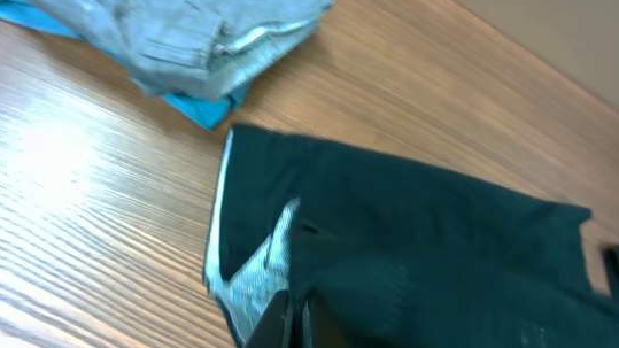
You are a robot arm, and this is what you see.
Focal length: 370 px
In camera coordinates, the spot at [224, 213] has a depth of 35.2 centimeters.
In this image, the spot at [241, 120] is behind the spot at [209, 270] by roughly 6.1 centimeters.
The distance from the camera to the spot at [347, 117] exceeds that to the spot at [242, 136] by 6.0 centimeters.
From the viewpoint of this photo, the spot at [144, 84] is 30.1 centimeters away.
Seen from the camera, the spot at [66, 224] lies at a depth of 31.3 centimeters.
